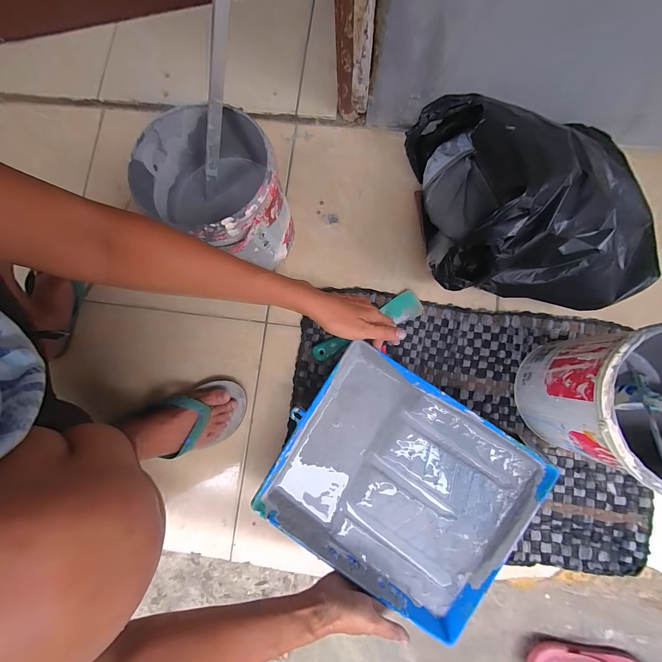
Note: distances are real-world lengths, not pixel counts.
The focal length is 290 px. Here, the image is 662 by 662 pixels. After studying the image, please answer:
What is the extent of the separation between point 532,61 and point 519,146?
0.26 metres

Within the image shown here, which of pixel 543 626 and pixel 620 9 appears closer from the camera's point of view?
pixel 620 9

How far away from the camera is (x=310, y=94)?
628mm

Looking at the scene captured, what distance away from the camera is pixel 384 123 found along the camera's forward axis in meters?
0.56

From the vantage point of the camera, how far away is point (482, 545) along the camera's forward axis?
1.412 feet

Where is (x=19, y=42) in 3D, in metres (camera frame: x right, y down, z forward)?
(-0.620, -0.575, 0.593)

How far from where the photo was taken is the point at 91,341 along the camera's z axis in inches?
21.83

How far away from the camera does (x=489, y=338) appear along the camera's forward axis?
50.5 cm

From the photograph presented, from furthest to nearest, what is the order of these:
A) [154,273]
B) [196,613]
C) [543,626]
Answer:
[543,626] > [196,613] > [154,273]

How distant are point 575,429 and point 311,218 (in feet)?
1.69

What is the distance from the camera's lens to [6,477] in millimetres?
156

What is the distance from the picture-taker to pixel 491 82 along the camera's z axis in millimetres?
507

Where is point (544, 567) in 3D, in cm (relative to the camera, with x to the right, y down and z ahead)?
(33.4, 37.1, 45.8)

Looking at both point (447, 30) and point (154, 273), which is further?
point (447, 30)

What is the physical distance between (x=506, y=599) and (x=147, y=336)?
0.84m

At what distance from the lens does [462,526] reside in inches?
17.34

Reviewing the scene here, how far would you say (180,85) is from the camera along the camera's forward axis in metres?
0.57

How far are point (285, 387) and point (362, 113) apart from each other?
0.52 m

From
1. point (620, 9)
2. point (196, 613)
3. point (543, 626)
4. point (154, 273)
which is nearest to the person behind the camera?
point (154, 273)

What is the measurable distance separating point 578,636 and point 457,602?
0.35 meters

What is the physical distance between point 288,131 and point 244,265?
1.324 ft

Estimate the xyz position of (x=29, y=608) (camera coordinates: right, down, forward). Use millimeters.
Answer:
(-124, 114, 123)

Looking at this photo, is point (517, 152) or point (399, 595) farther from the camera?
point (399, 595)
